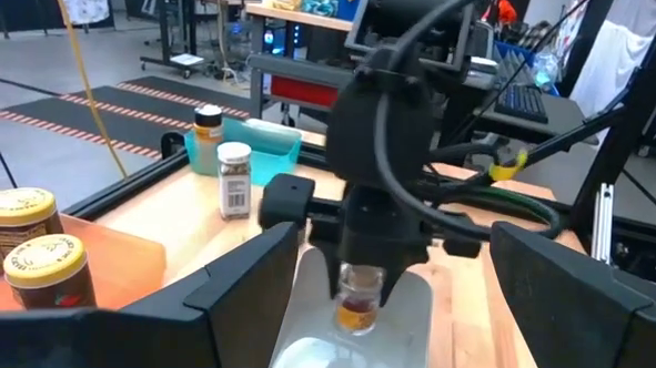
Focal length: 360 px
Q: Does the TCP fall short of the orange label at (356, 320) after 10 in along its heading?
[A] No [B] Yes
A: A
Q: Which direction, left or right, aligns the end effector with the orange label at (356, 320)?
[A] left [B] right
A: A
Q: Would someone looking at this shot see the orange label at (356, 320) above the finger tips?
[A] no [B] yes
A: A
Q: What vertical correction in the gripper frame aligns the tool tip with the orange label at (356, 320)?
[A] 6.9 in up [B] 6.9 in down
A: B
